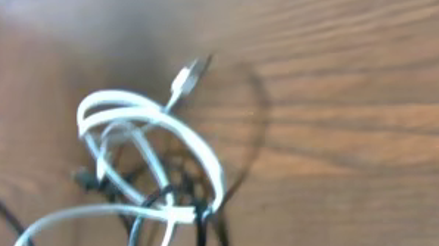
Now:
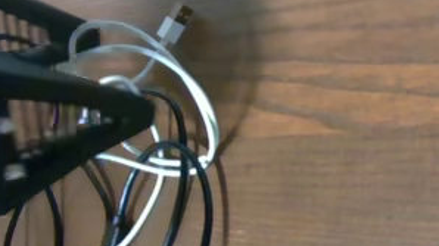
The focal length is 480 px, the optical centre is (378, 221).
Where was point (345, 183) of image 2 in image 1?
[353, 219]
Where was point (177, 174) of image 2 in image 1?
[190, 215]
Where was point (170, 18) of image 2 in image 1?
[186, 68]
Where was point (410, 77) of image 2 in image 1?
[411, 117]
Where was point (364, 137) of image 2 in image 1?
[370, 175]
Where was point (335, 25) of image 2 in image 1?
[339, 70]
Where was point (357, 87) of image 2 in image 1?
[362, 128]
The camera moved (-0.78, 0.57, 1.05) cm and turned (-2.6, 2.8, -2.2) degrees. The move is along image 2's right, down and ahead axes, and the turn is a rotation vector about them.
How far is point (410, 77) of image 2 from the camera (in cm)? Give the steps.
In image 1: (411, 117)
Lens distortion: small
Without the rotation = (411, 117) rotated by (2.6, -2.8, 2.2) degrees = (392, 95)
Parallax in x = 392 − 410 = -18 px
Pixels from centre = 392 − 378 = 14 px
Depth = (focal length × move right − pixels from centre × move ahead) / parallax = (480 × (-0.78) − 14 × 1.05) / (-18) = (-374.4 − 14.7) / (-18) = -389.1 / (-18) = 21.6 cm
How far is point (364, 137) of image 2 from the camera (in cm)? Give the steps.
In image 1: (370, 175)
Lens distortion: small
Without the rotation = (370, 175) rotated by (2.6, -2.8, 2.2) degrees = (349, 152)
Parallax in x = 349 − 364 = -15 px
Pixels from centre = 349 − 378 = -29 px
Depth = (focal length × move right − pixels from centre × move ahead) / parallax = (480 × (-0.78) − (-29) × 1.05) / (-15) = (-374.4 − (-30.45)) / (-15) = -343.95 / (-15) = 22.9 cm
